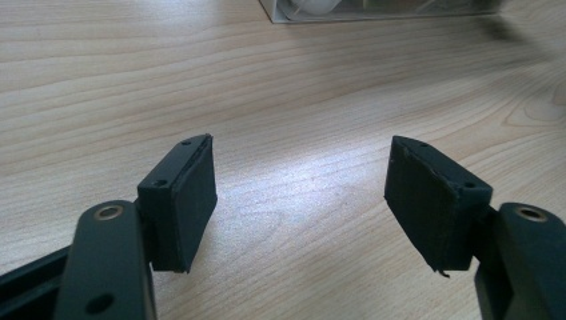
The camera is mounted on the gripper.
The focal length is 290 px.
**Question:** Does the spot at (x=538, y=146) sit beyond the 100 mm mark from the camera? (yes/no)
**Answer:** Yes

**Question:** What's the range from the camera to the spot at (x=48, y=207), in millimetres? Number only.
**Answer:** 108

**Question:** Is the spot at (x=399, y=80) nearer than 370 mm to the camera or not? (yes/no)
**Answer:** Yes

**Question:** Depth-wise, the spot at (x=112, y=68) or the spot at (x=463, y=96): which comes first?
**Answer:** spot at (x=112, y=68)

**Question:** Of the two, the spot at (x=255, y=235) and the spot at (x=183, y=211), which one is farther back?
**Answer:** spot at (x=255, y=235)

